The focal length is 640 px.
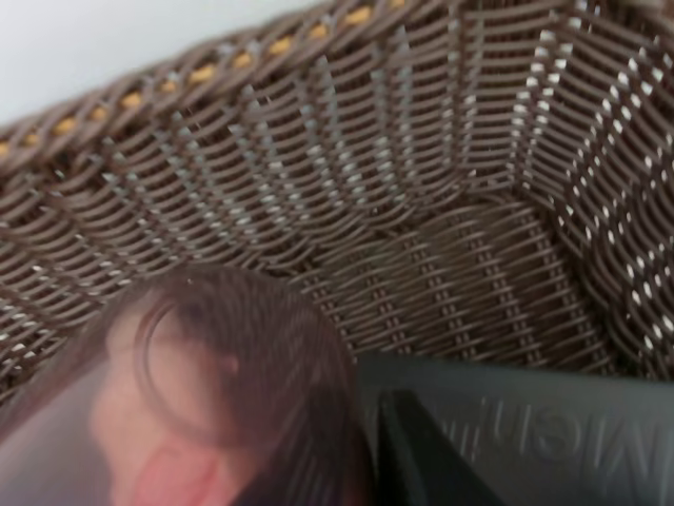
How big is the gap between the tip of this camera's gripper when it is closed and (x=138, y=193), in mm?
131

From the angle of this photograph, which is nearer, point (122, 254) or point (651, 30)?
point (651, 30)

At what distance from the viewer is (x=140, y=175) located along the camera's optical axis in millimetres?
215

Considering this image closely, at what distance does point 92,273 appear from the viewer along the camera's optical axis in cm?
23.9

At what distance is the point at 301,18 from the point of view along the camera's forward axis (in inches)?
7.89

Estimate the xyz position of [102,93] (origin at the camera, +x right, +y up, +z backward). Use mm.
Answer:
(-72, 49, -192)

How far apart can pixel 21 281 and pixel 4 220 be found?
3.3cm

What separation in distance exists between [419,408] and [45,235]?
0.16 metres

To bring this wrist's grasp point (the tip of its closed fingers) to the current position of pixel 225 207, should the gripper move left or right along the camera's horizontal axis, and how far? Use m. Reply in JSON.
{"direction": "left", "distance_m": 0.047}

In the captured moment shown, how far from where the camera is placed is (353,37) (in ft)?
0.66

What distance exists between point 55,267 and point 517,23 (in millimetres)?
182

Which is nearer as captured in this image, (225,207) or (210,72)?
(210,72)

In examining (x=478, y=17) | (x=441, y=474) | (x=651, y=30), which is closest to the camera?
(x=441, y=474)

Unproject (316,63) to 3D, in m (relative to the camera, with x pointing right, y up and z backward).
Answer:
(-0.008, 0.062, -0.205)

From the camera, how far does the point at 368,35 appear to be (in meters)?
0.20

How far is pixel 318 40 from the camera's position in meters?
0.20

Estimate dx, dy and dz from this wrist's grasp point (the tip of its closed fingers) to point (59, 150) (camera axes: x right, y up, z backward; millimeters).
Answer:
(-89, 63, -72)

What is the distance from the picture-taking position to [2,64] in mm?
267

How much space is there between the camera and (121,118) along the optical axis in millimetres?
194

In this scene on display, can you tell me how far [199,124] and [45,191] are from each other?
0.05 m

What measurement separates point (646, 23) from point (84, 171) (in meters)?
0.18

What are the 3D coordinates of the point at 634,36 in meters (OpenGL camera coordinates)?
(0.087, 0.066, -0.191)

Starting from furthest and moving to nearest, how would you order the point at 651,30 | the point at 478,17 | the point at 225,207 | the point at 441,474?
the point at 225,207 > the point at 478,17 > the point at 651,30 > the point at 441,474

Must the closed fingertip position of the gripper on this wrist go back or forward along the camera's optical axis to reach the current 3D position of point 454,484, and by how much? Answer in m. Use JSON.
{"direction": "back", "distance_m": 0.038}

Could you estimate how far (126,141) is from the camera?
202mm

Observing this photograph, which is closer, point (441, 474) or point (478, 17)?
point (441, 474)

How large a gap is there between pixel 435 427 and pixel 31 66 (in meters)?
0.24
